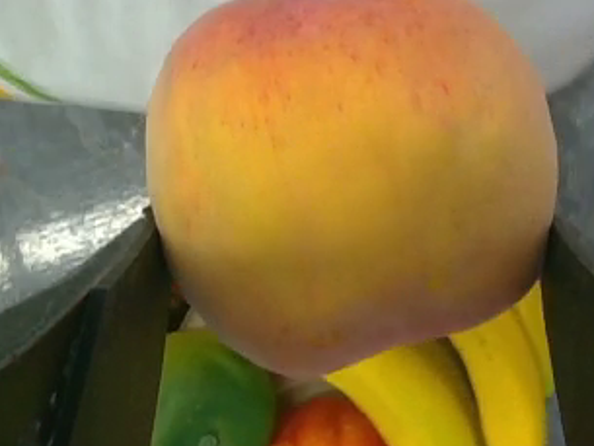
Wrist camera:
### Compute the depth of the spot at (133,80) in camera coordinates. [cm] Just the number.
18.9

### What's the distance from my viewpoint to the spot at (228,289), in cm? Just the number.
13.0

### Give the depth of the spot at (445,191) relative to the camera. [cm] Just the number.
12.2

### How far from the camera would you say the spot at (211,0) is, in cm? Just the number.
18.5

